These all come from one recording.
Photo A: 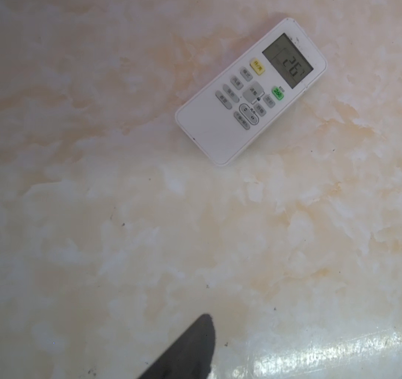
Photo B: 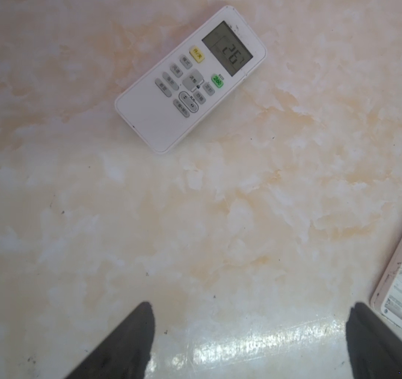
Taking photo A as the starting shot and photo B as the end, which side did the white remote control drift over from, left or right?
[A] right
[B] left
[A] right
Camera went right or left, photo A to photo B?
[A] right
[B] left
[A] right
